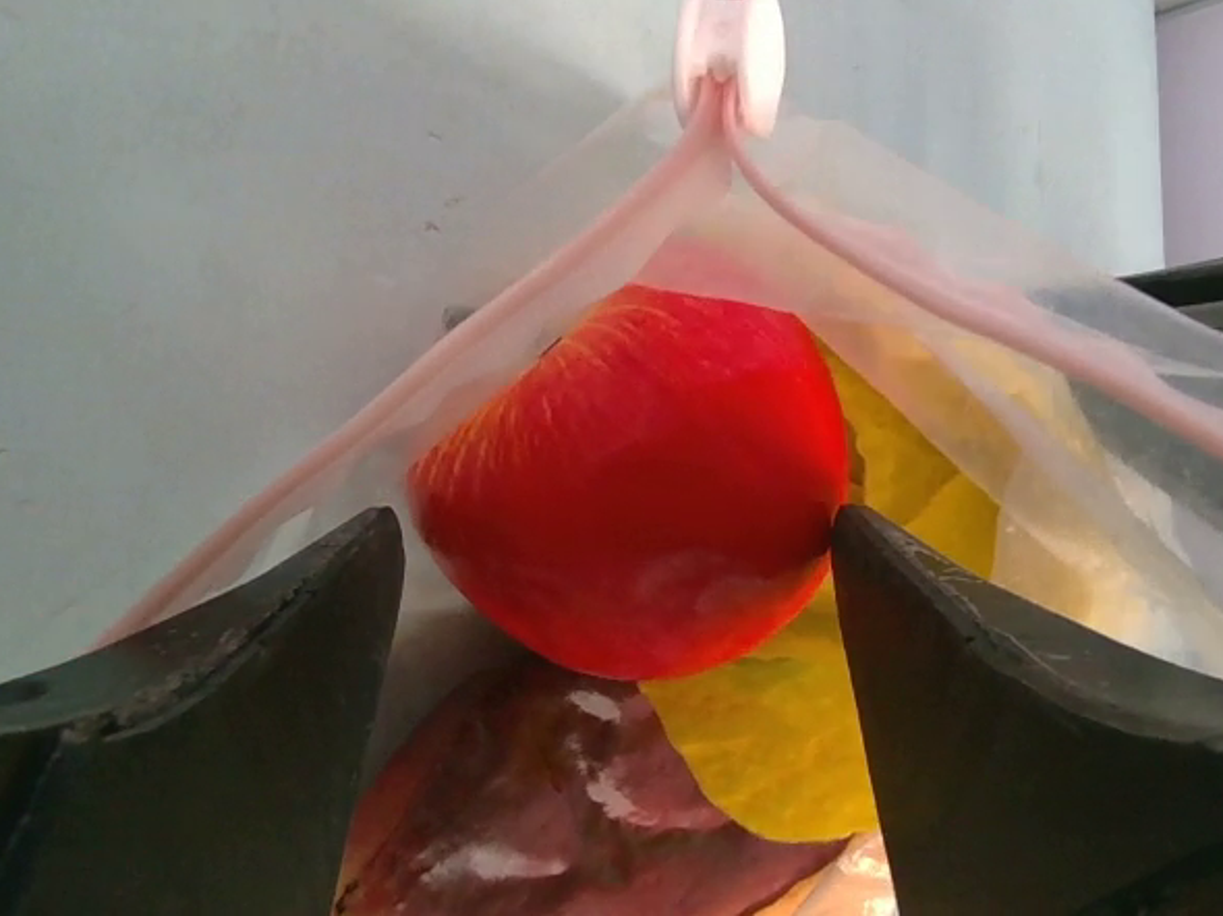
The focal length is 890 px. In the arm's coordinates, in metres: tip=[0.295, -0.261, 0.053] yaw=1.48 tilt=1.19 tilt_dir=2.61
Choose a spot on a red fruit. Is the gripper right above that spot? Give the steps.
Red fruit: at (627, 500)
Going straight down, the gripper lands at: (615, 526)
Error right in the image ≈ -0.012 m
Error up in the image ≈ 0.004 m
Image right, in the arm's axes = (cos(yaw), sin(yaw)) = (cos(1.48), sin(1.48)) = (0.091, 0.996)
Image up, in the arm's axes = (-sin(yaw), cos(yaw)) = (-0.996, 0.091)
Move = error right × image right + error up × image up = -0.012 × (0.091, 0.996) + 0.004 × (-0.996, 0.091) = (-0.005, -0.012) m
Goal = tip + move = (0.295, -0.261) + (-0.005, -0.012) = (0.290, -0.273) m
Length of the move = √((-0.005)² + (-0.012)²) = 0.013 m
Lined up (within 0.02 m)? 0.013 < 0.02, so yes
